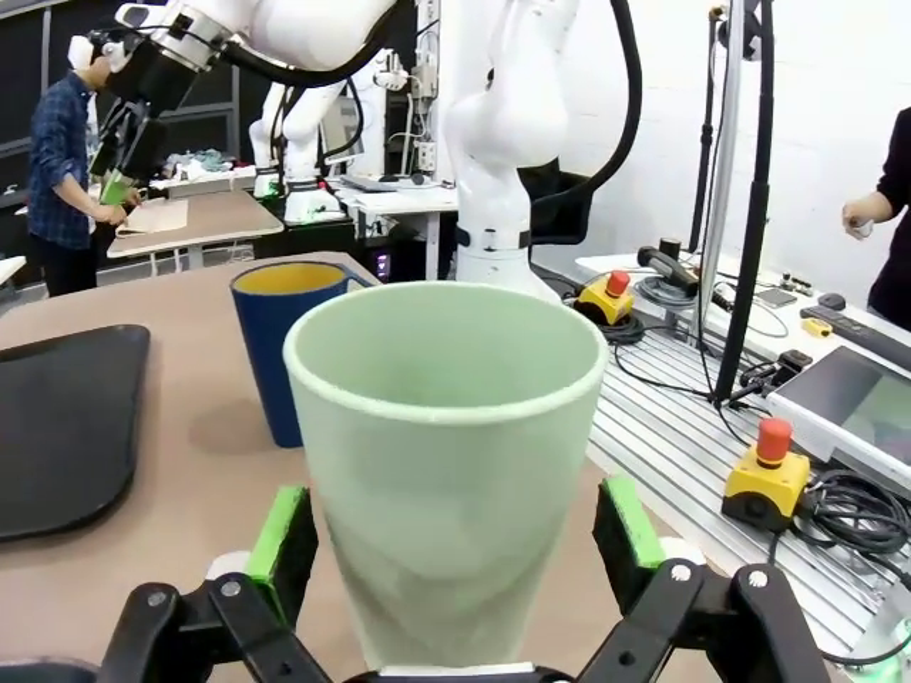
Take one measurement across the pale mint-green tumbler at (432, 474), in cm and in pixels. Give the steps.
Physical size: about 7.0 cm
Edges: (313, 476), (580, 472)
Apparent size = sqrt((580 - 313)^2 + (476 - 472)^2) = 267 px
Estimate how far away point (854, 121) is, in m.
1.68
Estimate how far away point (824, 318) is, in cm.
88.7
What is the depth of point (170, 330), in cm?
53.2
